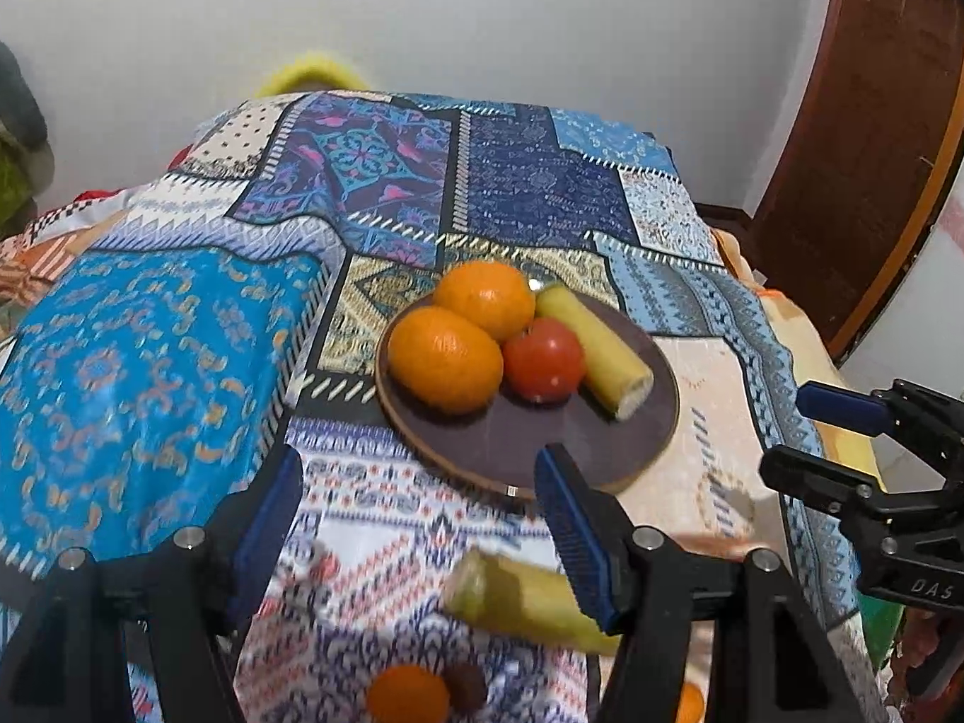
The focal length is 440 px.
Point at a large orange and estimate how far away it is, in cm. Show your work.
Location: (440, 357)
Opposite edges: (392, 330), (496, 391)
Size in the image = sqrt((496 - 392)**2 + (391 - 330)**2) = 121 px
Real size ~ 6.3 cm
Distance = focal length * real size / size in the image = 440 * 6.3 / 121 = 22.9 cm
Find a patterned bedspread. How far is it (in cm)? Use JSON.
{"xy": [205, 319], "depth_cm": 24.9}
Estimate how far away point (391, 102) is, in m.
0.510
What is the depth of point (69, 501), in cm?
15.9
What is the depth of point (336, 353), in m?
0.275
